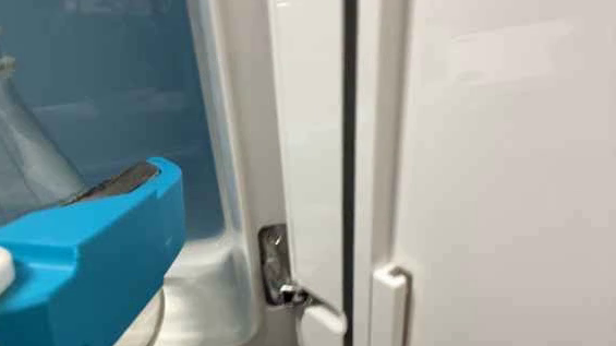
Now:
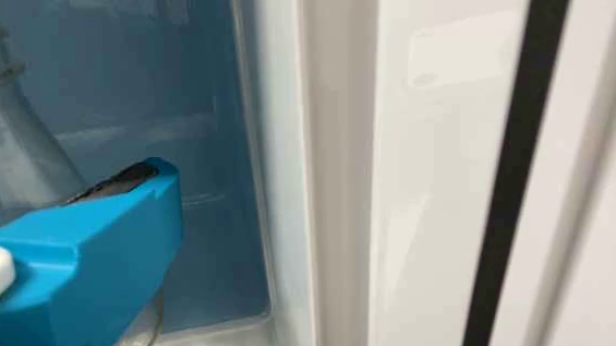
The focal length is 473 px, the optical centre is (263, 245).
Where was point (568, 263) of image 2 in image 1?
[403, 40]
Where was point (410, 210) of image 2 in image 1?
[296, 34]
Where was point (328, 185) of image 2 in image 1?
[237, 34]
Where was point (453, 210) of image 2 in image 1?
[322, 17]
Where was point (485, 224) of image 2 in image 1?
[343, 21]
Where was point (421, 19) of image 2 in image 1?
out of view
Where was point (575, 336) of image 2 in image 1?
[417, 112]
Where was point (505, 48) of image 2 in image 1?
out of view
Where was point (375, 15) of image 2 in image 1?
out of view
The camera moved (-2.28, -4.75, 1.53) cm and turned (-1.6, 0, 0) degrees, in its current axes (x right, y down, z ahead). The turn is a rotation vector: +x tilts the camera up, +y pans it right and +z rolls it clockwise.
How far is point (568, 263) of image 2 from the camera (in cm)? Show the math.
Match in image 1: (403, 40)
Lens distortion: small
Without the rotation = (403, 40) rotated by (1.6, 0, 0) degrees = (405, 24)
Parallax in y = 24 - 263 = -239 px
Pixels from centre = 24 - 245 = -221 px
Depth = (focal length * move down - pixels from centre * move ahead) / parallax = (473 * (-4.75) - (-221) * 1.53) / (-239) = (-2246.75 - (-338.13)) / (-239) = -1908.62 / (-239) = 8.0 cm
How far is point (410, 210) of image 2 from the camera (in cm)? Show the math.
Match in image 1: (296, 34)
Lens distortion: small
Without the rotation = (296, 34) rotated by (1.6, 0, 0) degrees = (296, 18)
Parallax in y = 18 - 210 = -192 px
Pixels from centre = 18 - 245 = -227 px
Depth = (focal length * move down - pixels from centre * move ahead) / parallax = (473 * (-4.75) - (-227) * 1.53) / (-192) = (-2246.75 - (-347.31)) / (-192) = -1899.44 / (-192) = 9.9 cm
